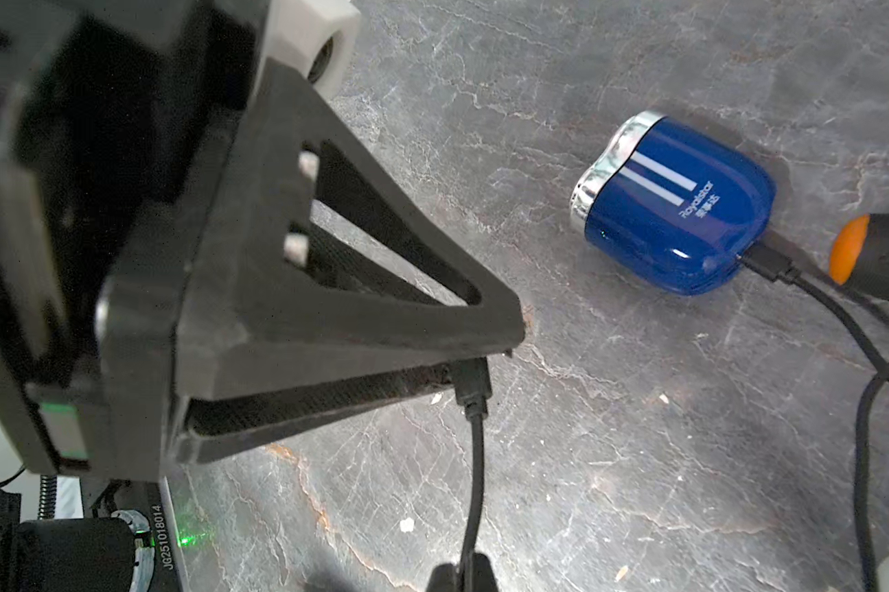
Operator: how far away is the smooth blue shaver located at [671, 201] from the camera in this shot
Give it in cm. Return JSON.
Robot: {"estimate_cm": 17.4}
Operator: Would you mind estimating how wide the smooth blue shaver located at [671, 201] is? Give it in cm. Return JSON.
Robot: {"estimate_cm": 6.4}
